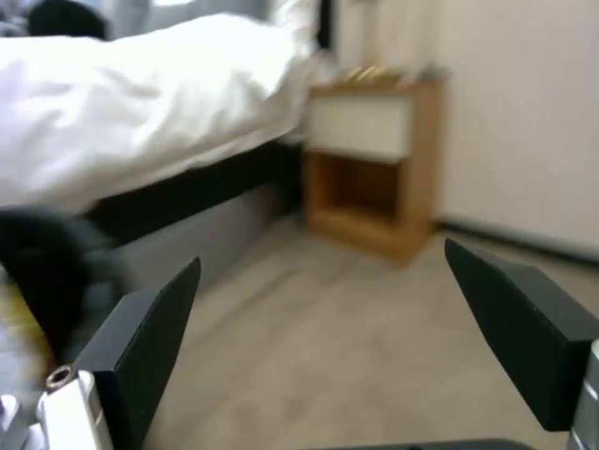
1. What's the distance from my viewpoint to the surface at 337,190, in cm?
130.8 cm.
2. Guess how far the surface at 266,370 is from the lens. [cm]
70.1 cm.
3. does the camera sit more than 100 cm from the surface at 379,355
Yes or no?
No.
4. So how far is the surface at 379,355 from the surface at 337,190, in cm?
67.5 cm.
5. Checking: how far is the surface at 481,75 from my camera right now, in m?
1.018 m.
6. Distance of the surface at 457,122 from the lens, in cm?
109.6 cm.
